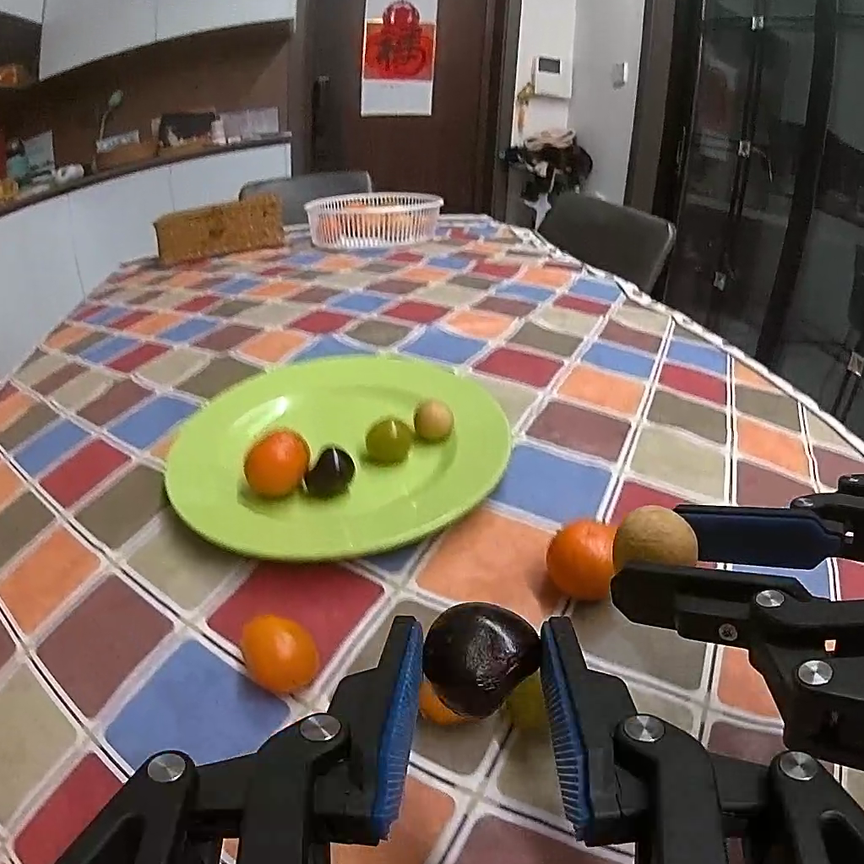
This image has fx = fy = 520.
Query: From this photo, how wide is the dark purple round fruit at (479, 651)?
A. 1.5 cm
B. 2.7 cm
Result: B
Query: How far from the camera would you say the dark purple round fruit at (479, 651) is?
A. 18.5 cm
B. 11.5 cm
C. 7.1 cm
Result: B
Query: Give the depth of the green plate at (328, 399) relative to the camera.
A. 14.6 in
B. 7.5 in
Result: A
